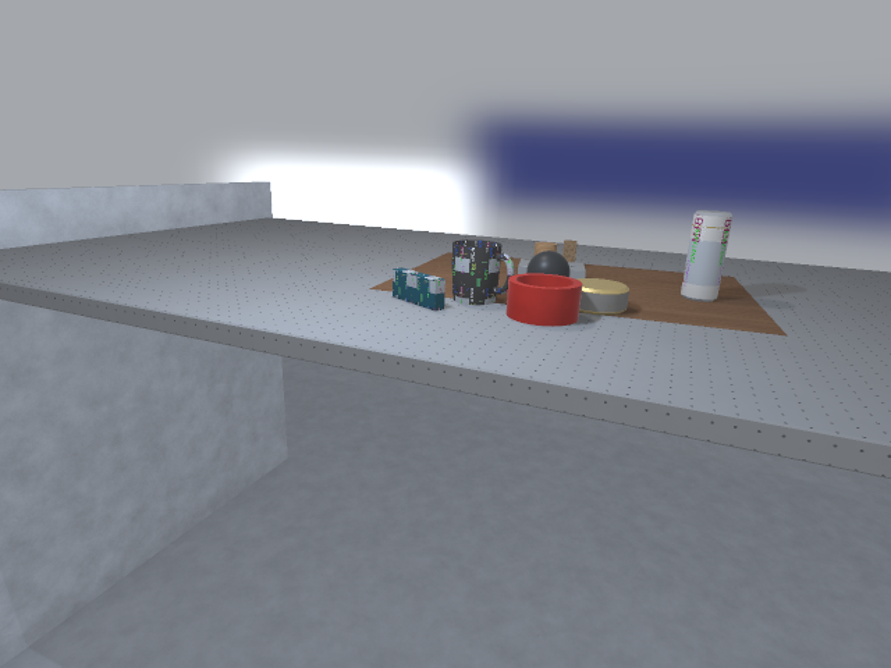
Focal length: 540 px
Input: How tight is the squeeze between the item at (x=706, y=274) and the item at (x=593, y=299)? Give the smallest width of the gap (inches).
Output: about 5.2 inches
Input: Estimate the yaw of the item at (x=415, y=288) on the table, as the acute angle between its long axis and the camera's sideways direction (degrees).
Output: about 49 degrees
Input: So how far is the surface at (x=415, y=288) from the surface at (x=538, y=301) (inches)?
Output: about 7.0 inches
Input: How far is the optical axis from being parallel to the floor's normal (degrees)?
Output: about 72 degrees
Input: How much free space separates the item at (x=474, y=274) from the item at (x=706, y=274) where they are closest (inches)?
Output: about 11.5 inches
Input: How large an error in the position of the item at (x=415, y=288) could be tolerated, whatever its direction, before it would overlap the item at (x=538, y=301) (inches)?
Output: about 3.3 inches
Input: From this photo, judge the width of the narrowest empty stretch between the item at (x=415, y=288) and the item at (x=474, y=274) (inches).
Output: about 1.5 inches
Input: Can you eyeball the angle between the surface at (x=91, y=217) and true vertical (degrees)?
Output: about 0 degrees
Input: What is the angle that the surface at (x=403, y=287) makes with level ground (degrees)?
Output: about 90 degrees
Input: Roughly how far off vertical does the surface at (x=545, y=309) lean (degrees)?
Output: about 0 degrees
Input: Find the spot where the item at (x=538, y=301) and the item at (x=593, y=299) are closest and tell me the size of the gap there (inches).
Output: about 0.4 inches
